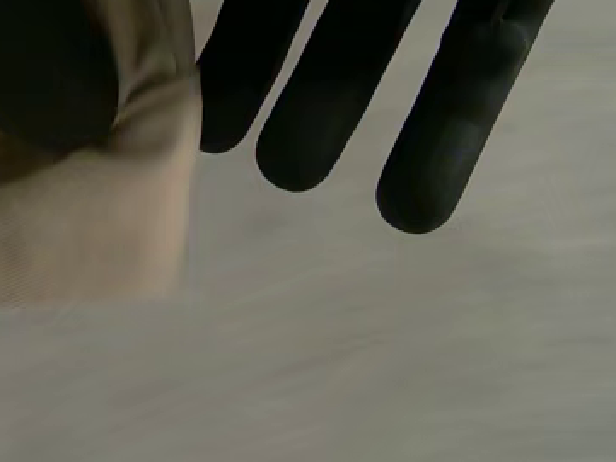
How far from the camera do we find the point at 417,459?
1.928ft

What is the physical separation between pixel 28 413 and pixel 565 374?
1.478ft

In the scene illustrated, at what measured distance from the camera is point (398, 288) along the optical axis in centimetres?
57.6

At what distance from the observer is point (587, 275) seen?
60.4cm

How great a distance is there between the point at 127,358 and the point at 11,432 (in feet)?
0.370

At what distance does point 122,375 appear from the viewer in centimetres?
53.8

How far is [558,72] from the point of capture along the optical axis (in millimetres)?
592

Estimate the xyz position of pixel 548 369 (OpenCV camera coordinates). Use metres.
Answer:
(0.200, 0.116, 0.603)

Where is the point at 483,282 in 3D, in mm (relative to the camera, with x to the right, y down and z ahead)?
(144, 42, 590)

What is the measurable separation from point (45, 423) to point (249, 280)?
8.06 inches

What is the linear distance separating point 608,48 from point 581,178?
0.111 meters

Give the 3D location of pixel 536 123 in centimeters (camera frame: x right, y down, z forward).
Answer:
(18.9, -9.1, 59.1)

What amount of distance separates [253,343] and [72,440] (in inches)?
6.63

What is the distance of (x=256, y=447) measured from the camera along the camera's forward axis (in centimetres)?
56.0

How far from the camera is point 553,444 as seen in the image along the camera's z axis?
1.997 feet

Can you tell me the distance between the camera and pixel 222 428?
21.73 inches

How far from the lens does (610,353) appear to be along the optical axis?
611 mm
